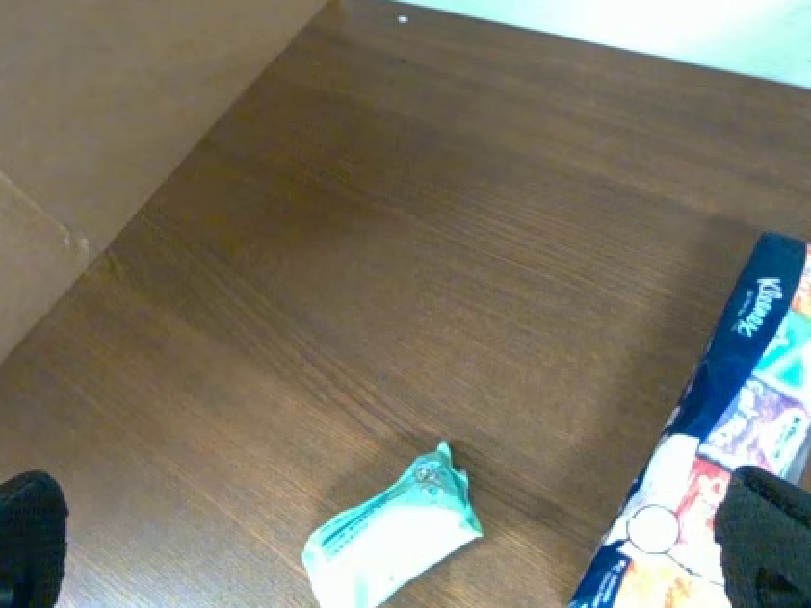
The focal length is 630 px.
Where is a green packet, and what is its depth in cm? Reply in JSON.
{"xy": [386, 539], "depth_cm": 37.2}
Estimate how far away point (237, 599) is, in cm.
41.5
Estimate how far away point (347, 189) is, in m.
0.58
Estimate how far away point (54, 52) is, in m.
0.50
